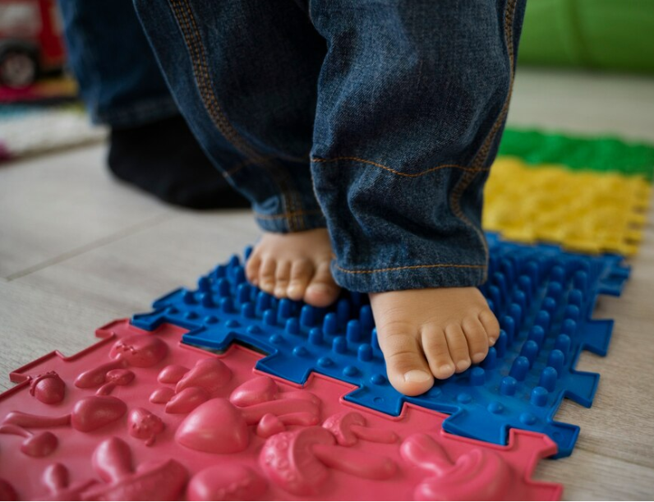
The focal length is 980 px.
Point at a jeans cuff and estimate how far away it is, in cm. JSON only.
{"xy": [408, 277], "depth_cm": 52.2}
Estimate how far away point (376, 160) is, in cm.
51.7
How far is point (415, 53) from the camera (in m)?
0.487
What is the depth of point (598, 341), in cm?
54.0
